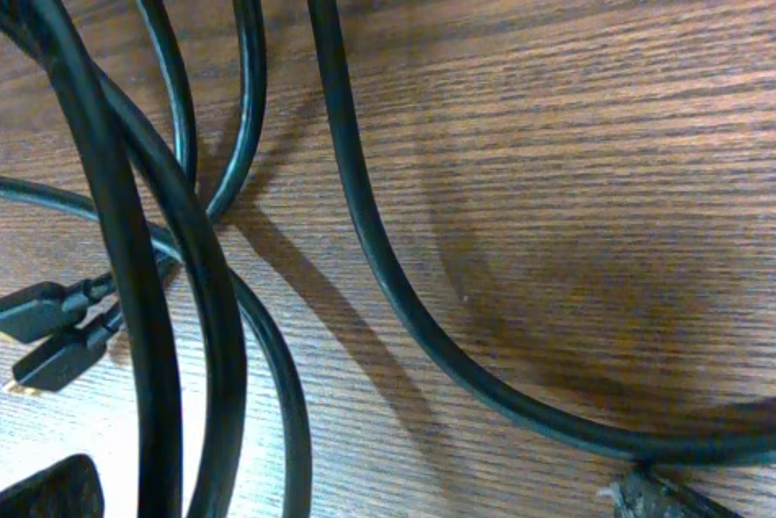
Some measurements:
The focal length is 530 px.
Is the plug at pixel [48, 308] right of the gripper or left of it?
Left.
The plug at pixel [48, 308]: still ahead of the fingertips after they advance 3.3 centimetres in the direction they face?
Yes.
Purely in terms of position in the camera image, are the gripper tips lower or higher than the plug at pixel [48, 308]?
Lower.
